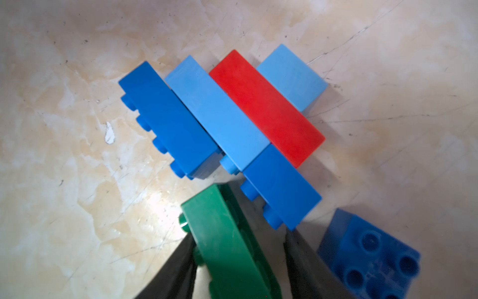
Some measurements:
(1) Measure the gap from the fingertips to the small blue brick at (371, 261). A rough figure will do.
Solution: about 6 cm
